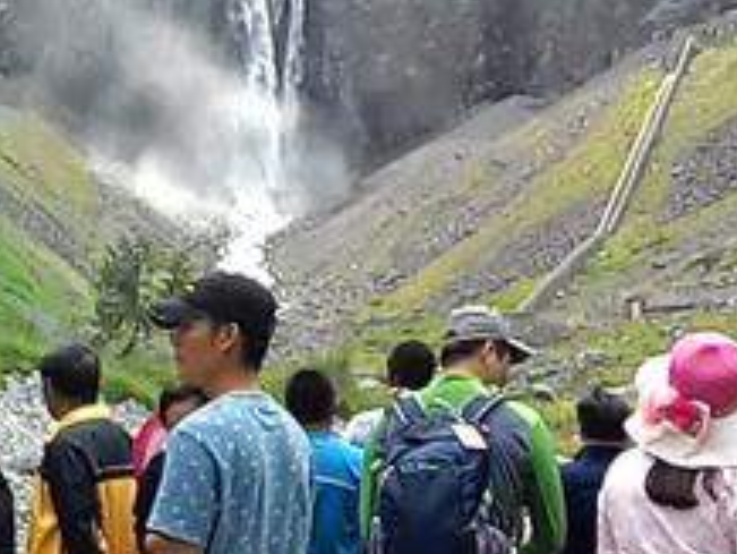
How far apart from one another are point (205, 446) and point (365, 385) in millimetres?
52100

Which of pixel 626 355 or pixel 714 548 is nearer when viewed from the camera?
pixel 714 548

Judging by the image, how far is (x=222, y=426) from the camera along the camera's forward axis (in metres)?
5.56

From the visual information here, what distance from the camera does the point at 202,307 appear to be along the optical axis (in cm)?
571

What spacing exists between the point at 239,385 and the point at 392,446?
198 cm

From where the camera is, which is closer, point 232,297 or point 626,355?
point 232,297

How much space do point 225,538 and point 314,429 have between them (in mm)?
3287

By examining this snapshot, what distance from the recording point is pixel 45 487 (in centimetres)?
788

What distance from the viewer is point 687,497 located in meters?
5.87

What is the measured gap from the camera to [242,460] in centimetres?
554

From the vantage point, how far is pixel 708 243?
78.4m

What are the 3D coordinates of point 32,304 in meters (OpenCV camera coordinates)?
(-13.49, 1.11, 77.79)

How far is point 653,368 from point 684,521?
0.46m

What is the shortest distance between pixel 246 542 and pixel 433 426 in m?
2.11

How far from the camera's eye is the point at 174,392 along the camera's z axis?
29.4 feet

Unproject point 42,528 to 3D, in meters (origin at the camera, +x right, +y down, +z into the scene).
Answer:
(-1.35, 1.04, 8.04)

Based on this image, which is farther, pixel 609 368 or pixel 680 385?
pixel 609 368

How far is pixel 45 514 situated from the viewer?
8.02m

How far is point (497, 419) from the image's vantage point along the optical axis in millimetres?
7794

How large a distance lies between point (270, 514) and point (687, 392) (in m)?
1.29

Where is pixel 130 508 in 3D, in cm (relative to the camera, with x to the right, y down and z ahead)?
(-100, 97, 820)
